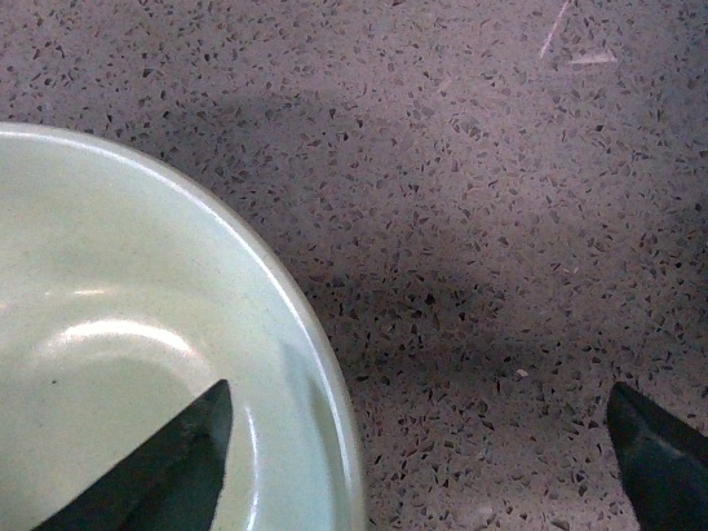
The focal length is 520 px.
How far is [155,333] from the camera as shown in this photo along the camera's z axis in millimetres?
134

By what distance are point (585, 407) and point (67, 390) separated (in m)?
0.13

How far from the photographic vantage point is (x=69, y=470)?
133 mm

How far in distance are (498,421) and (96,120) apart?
0.464 feet

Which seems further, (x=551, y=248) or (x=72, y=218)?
(x=551, y=248)

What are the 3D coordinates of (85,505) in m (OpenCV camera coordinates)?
(-0.035, 0.031, 0.066)

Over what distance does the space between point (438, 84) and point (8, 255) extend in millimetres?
118

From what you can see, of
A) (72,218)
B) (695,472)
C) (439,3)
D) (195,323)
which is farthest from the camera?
(439,3)

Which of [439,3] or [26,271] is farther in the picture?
[439,3]

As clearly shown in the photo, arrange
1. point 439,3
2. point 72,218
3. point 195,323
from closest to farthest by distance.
point 72,218 < point 195,323 < point 439,3

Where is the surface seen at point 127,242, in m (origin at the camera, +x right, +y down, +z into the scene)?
(-0.050, -0.005, 0.114)

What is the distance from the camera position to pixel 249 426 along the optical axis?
0.13m

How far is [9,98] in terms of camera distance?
0.511 ft

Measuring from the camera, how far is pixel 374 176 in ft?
0.48

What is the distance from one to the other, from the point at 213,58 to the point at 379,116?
2.08 inches

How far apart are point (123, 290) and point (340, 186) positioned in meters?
0.06

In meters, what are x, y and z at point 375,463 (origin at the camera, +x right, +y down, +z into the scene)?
(0.005, 0.051, 0.130)

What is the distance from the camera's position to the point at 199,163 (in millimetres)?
149

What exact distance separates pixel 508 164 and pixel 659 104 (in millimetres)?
48

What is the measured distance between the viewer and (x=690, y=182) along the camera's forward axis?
0.459 feet

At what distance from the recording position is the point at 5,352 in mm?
128

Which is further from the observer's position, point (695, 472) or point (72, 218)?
point (72, 218)

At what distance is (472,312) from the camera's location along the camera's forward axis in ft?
0.45
